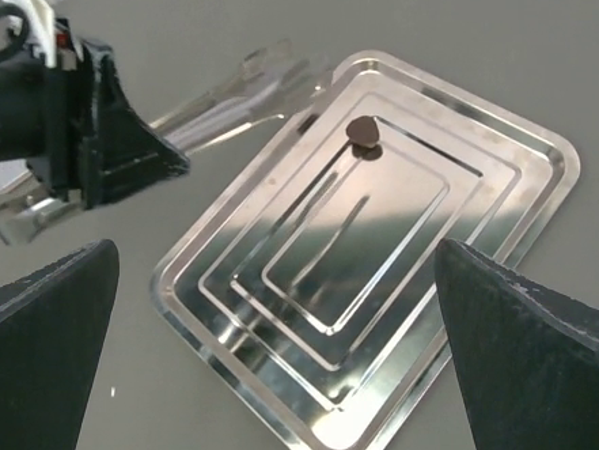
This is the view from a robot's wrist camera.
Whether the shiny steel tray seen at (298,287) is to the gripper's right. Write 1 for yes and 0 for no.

1

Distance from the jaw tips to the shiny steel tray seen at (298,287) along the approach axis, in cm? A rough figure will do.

15

